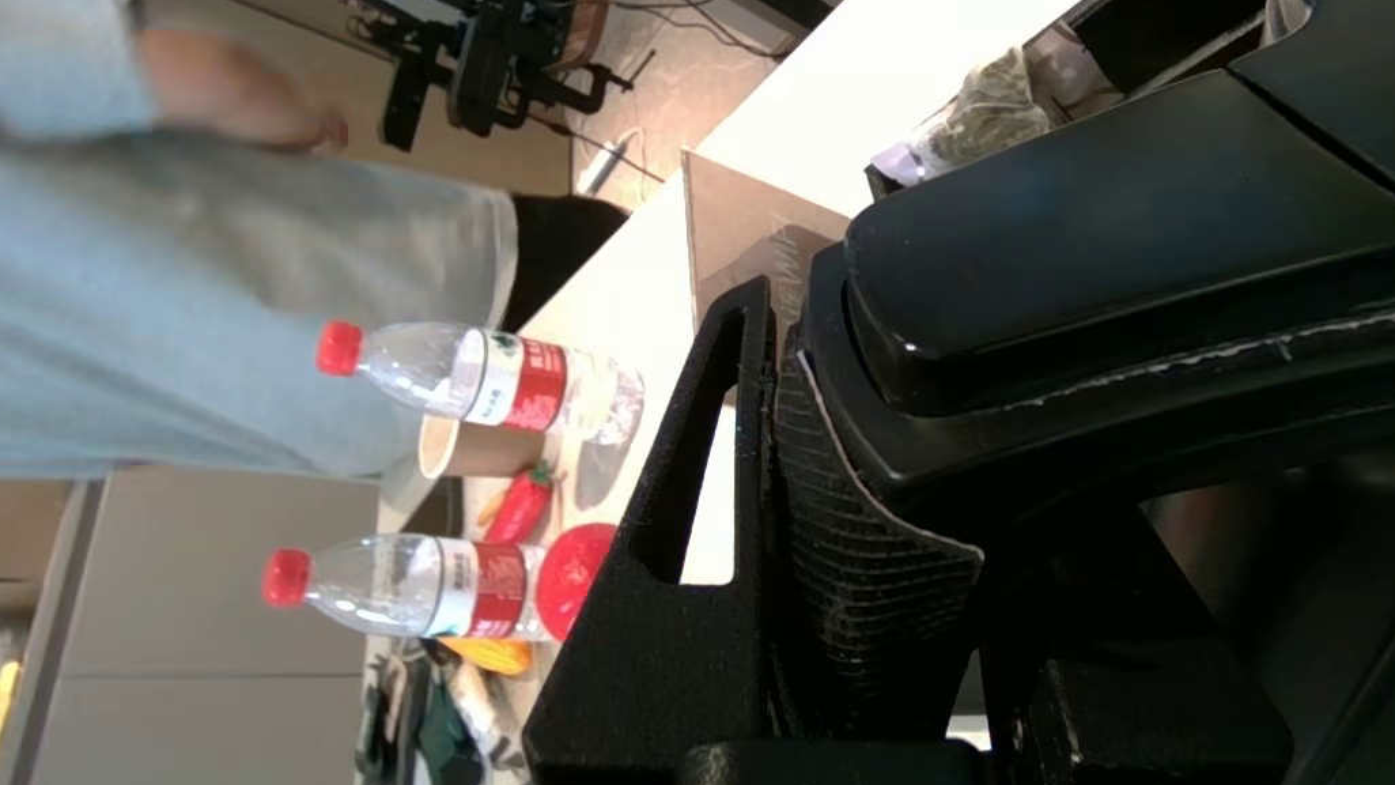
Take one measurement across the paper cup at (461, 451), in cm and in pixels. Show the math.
Actual size ≈ 9.9 cm
Edge pixels: (417, 446), (537, 461)
Size in the image = √((537 − 417)² + (461 − 446)²) = 121 px
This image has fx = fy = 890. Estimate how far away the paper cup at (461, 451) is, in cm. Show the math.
Depth = focal length × actual size ÷ size in the image = 890 × 9.9 ÷ 121 = 72.8 cm
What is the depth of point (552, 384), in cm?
59.8
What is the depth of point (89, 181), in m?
0.733
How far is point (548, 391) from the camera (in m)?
0.596
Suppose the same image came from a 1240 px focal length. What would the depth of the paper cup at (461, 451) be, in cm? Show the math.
Depth = focal length × actual size ÷ size in the image = 1240 × 9.9 ÷ 121 = 101.5 cm
